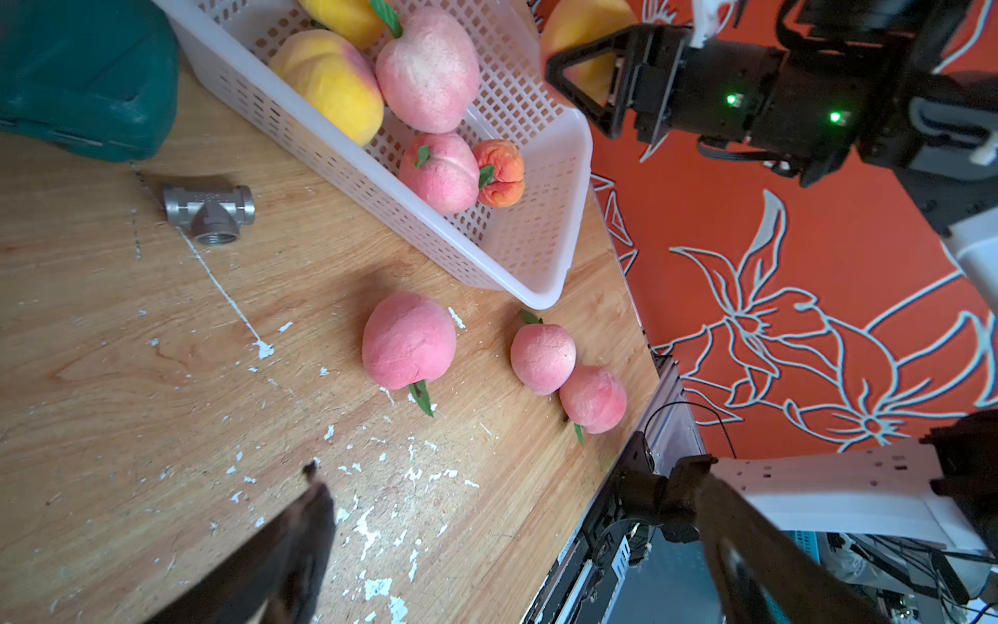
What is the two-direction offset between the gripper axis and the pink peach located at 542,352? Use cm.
4.1 centimetres right; 12.6 centimetres down
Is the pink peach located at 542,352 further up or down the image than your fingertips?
up
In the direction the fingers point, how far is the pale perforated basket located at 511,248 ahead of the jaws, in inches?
12.4 inches
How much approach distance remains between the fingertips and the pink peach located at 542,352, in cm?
24.9 centimetres
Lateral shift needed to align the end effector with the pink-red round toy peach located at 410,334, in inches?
2.8 inches left
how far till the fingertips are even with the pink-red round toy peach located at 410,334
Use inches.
6.4 inches
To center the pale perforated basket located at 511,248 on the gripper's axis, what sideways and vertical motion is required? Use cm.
0.8 centimetres right; 3.9 centimetres down
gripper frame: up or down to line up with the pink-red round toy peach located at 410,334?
down
